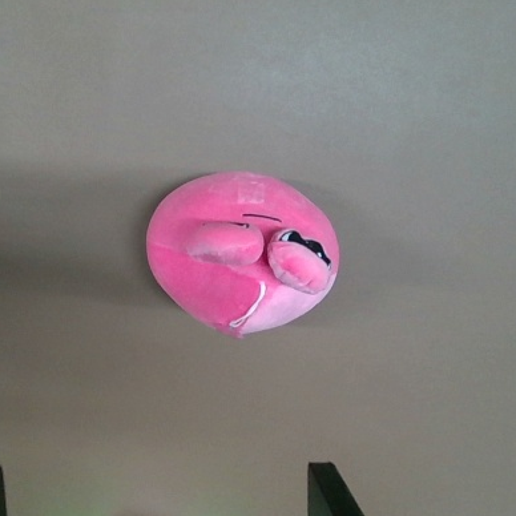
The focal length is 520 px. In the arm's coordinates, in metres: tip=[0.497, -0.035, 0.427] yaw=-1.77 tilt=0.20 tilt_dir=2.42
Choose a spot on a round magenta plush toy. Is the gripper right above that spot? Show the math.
Round magenta plush toy: at (242, 250)
Going straight down, the gripper lands at: (209, 261)
Offset right in the image ~ 0.028 m
Offset up in the image ~ 0.019 m
Image right, in the arm's axes = (cos(yaw), sin(yaw)) = (cos(-1.77), sin(-1.77)) = (-0.198, -0.980)
Image up, in the arm's axes = (-sin(yaw), cos(yaw)) = (0.980, -0.198)
Move = offset right * image right + offset up * image up = 0.028 * (-0.198, -0.980) + 0.019 * (0.980, -0.198) = (0.013, -0.031) m
Target = tip + move = (0.497, -0.035) + (0.013, -0.031) = (0.510, -0.066) m
Length of the move = sqrt(0.013**2 + (-0.031)**2) = 0.034 m
Lined up (within 0.02 m)? 0.034 >= 0.02, so no
